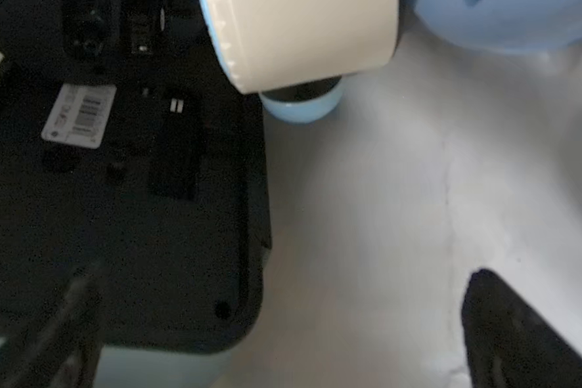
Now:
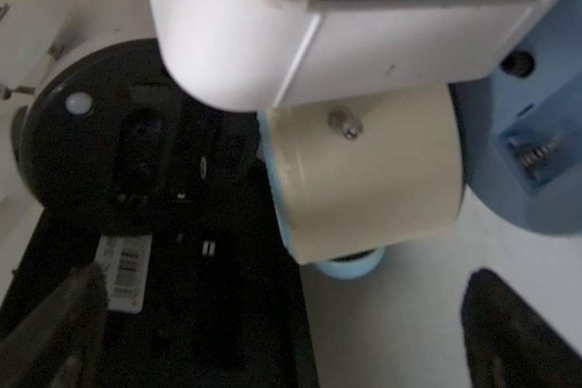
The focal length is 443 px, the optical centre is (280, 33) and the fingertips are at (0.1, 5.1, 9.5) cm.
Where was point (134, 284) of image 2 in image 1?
[94, 125]
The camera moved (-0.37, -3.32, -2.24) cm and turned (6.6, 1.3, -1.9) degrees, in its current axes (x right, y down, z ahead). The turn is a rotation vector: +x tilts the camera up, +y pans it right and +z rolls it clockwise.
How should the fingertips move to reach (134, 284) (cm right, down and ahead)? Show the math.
In image 1: (94, 125)
Lens distortion: small, but non-square pixels can throw off triangulation
Depth by eye ≈ 14.1 cm
Right of the camera ≈ -4.6 cm
Down from the camera ≈ 7.5 cm
From the fingertips = (right, down, depth) − fingertips = (-4.6, 7.5, 14.1) − (0.1, 5.1, 9.5) = (-4.7, 2.4, 4.6) cm
Between the fingers? no
